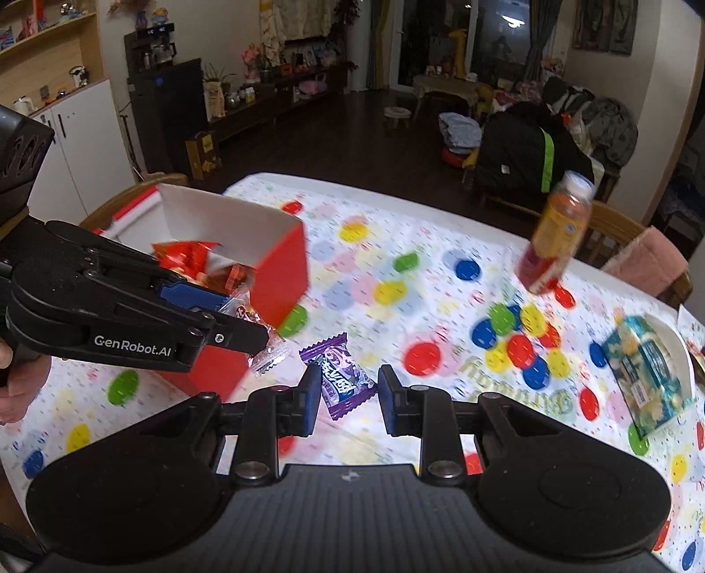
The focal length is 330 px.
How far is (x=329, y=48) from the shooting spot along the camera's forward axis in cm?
342.1

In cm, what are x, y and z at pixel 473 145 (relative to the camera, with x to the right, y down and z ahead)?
(94.7, -113.1, 219.8)

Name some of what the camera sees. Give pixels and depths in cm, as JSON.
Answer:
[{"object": "red box", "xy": [282, 265], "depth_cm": 35.1}, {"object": "table", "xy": [439, 217], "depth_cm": 57.0}]

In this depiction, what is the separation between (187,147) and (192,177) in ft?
0.80

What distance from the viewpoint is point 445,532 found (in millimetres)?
40

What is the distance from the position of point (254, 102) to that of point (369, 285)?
285.1 cm

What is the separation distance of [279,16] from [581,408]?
375.1 cm

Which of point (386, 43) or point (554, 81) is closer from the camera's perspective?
point (554, 81)

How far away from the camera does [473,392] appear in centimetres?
33.8

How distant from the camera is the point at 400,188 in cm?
210.5

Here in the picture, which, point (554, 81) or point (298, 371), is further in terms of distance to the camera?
point (554, 81)

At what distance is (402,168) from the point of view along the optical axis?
7.574 feet

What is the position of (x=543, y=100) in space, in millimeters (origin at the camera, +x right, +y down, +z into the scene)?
(2253, -2227, 2816)

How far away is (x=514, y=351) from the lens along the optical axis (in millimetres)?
376

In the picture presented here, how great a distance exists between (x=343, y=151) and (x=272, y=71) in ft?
4.28

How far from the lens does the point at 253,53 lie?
8.173 ft

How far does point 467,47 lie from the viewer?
340.1cm

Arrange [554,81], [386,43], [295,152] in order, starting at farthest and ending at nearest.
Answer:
[386,43]
[554,81]
[295,152]
